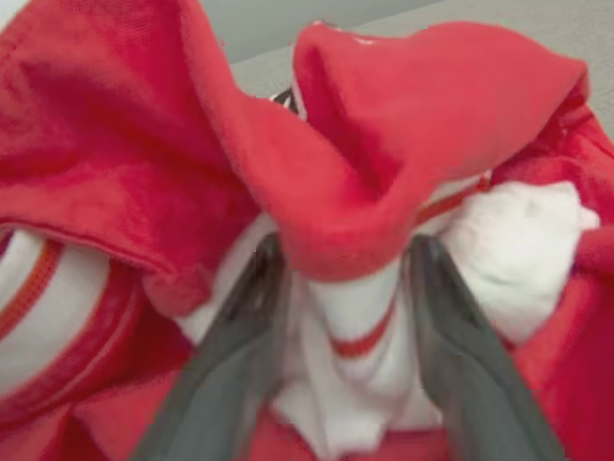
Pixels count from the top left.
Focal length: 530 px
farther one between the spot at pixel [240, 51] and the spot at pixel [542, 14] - The spot at pixel [240, 51].
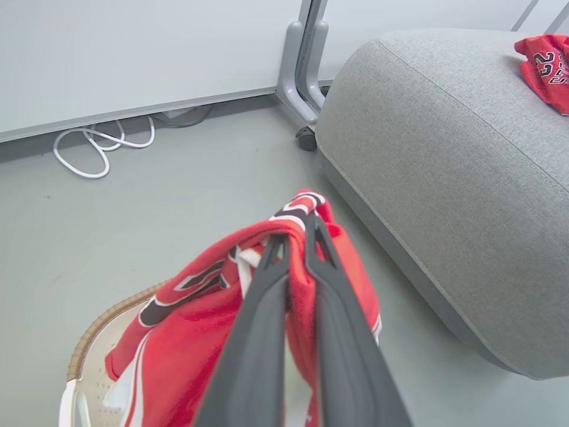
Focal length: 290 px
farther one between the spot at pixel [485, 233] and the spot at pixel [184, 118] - The spot at pixel [184, 118].
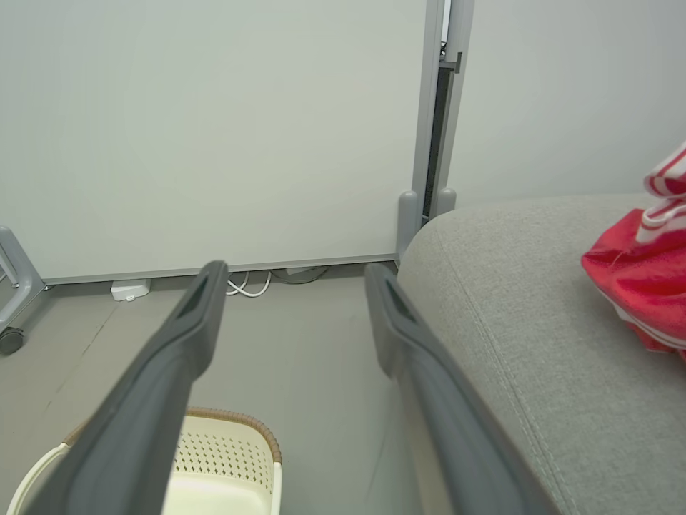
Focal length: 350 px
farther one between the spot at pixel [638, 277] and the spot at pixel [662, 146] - The spot at pixel [662, 146].
